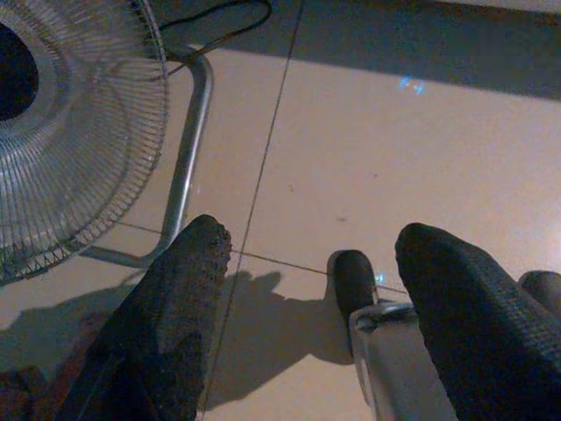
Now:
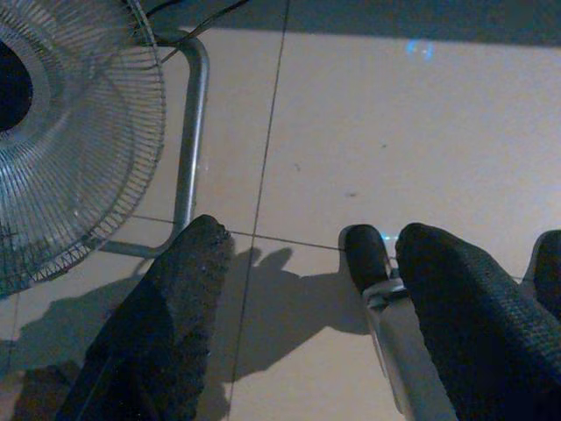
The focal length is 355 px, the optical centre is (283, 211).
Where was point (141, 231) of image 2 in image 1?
[127, 239]
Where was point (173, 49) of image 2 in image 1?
[180, 64]
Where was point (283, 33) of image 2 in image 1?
[287, 60]
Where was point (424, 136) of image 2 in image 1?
[416, 169]
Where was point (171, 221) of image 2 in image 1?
[159, 232]
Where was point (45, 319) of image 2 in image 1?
[11, 326]
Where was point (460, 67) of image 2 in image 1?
[452, 108]
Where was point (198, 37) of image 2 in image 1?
[206, 55]
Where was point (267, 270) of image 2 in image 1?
[253, 289]
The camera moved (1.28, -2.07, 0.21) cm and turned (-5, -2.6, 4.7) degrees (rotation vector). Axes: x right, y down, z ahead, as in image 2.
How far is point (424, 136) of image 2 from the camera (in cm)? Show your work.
Same point in image 1: (416, 169)
Lens distortion: small
With the camera's turn undone = (416, 169) rotated by (5, 2.6, -4.7) degrees = (432, 124)
Shift in y = 124 - 136 = -12 px
Pixels from centre = 124 - 211 = -87 px
Depth = (focal length * move down - pixels from centre * move ahead) / shift = (355 * (-2.07) - (-87) * 0.21) / (-12) = (-734.85 - (-18.27)) / (-12) = -716.58 / (-12) = 59.7 cm
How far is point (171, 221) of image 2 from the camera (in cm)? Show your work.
Same point in image 1: (159, 232)
Lens distortion: small
With the camera's turn undone = (159, 232) rotated by (5, 2.6, -4.7) degrees = (178, 210)
Shift in y = 210 - 221 = -11 px
Pixels from centre = 210 - 211 = -1 px
Depth = (focal length * move down - pixels from centre * move ahead) / shift = (355 * (-2.07) - (-1) * 0.21) / (-11) = (-734.85 - (-0.21)) / (-11) = -734.64 / (-11) = 66.8 cm
